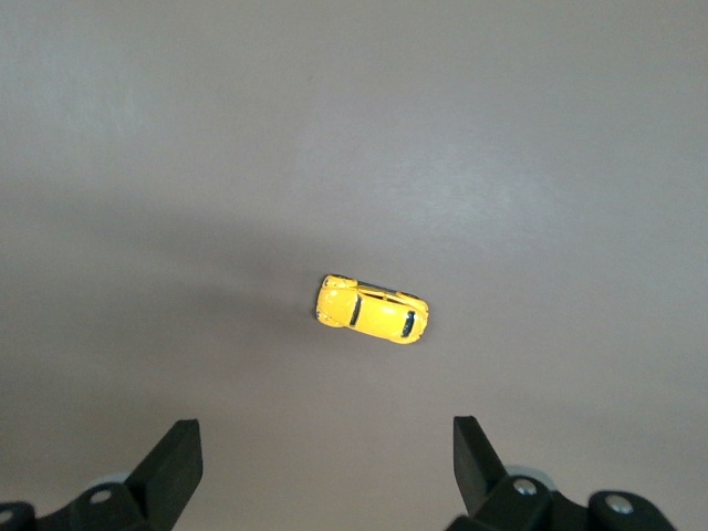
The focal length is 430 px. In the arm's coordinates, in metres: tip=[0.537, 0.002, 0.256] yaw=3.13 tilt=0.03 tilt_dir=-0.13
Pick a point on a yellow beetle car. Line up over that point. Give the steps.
Yellow beetle car: at (367, 309)
Spot straight below the gripper: (348, 307)
Offset right in the picture ≈ 0.016 m
Offset up in the picture ≈ -0.001 m
Picture right, in the arm's axes = (cos(yaw), sin(yaw)) = (cos(3.13), sin(3.13)) = (-1.000, 0.012)
Picture up, in the arm's axes = (-sin(yaw), cos(yaw)) = (-0.012, -1.000)
Move = offset right × picture right + offset up × picture up = 0.016 × (-1.000, 0.012) + (-0.001) × (-0.012, -1.000) = (-0.016, 0.001) m
Target = tip + move = (0.537, 0.002) + (-0.016, 0.001) = (0.521, 0.003) m
Length of the move = √((-0.016)² + 0.001²) = 0.016 m
Lined up before moving (within 0.02 m)? 0.016 < 0.02, so yes
